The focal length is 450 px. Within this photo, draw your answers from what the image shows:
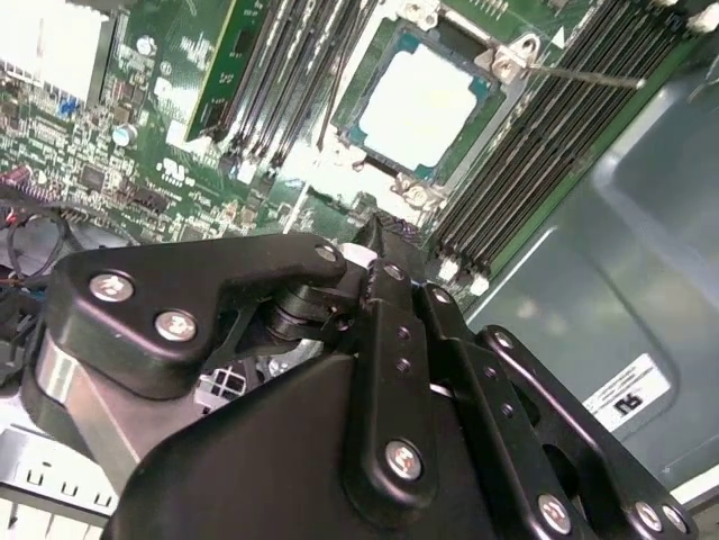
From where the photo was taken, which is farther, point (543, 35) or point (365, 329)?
point (543, 35)

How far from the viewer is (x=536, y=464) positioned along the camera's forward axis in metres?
0.075

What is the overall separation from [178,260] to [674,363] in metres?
0.151

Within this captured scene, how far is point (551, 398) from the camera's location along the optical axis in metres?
0.104

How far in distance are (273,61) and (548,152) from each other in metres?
0.136

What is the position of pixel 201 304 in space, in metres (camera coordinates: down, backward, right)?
(0.006, -0.076, -0.026)

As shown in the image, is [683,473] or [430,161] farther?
[430,161]

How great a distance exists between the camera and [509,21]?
0.188m

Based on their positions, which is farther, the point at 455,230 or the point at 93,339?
the point at 455,230

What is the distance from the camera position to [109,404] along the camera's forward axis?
6.3 cm

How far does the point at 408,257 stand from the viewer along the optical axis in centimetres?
14.4

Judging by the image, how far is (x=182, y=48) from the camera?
0.199m

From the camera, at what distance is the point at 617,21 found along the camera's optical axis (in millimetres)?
185

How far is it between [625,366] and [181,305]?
0.153 metres

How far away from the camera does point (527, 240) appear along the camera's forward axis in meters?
0.244

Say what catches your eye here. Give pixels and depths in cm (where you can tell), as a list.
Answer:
- chip (422, 102): 20.0 cm
- thin wire lever (585, 75)

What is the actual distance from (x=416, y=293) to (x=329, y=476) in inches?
3.10

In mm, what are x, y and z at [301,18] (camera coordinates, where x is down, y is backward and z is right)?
(-106, -189, -24)
